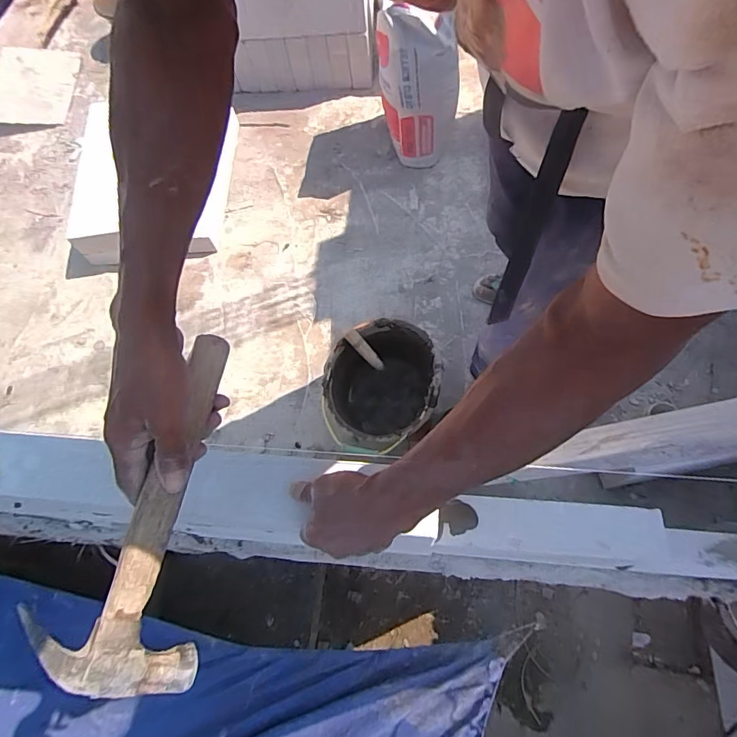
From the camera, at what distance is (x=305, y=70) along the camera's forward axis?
1.614 metres

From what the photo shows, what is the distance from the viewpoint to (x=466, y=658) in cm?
195.7

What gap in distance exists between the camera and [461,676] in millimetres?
1942

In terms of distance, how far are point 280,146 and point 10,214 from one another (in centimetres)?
88.2

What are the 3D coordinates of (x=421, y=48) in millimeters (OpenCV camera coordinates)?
(139, -833, 1153)

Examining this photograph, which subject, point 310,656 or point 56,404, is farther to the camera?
point 310,656

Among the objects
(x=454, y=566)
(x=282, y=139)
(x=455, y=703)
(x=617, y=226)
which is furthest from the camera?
(x=455, y=703)

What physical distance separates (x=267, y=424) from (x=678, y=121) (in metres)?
1.119

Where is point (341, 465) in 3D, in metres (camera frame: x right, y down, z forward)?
(-0.029, 0.109, 0.521)

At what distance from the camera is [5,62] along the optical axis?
1631 mm

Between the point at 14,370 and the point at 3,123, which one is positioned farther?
the point at 3,123

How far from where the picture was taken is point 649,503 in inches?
39.56

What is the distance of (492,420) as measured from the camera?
1.007 ft

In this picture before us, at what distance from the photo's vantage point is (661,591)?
36.81 inches

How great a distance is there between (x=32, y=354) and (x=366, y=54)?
1417 millimetres

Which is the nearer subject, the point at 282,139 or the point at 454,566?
the point at 454,566

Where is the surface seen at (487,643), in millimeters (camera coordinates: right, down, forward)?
(510, 1165, 1946)

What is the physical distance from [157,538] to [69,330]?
46.78 inches

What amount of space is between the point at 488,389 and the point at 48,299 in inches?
58.67

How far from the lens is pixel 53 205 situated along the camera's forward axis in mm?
1522

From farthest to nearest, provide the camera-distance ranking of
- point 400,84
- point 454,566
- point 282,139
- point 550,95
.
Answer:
1. point 282,139
2. point 400,84
3. point 454,566
4. point 550,95

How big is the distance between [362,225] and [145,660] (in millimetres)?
1260

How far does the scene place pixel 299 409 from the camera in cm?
119.4
